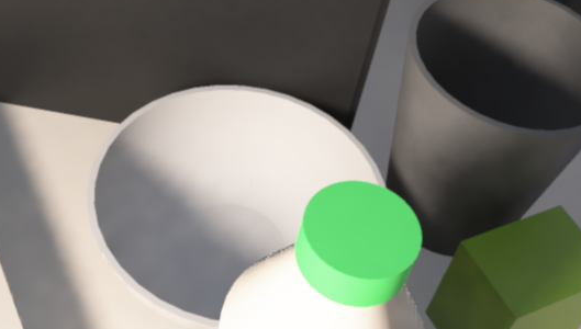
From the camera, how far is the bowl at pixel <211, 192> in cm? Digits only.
44.2
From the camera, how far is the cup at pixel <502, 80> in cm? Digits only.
44.4
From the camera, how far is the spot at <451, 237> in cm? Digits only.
42.9
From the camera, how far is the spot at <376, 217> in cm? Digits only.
23.0
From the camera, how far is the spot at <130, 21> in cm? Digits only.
41.2
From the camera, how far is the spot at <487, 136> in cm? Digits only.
36.2
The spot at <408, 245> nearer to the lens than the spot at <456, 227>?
Yes.
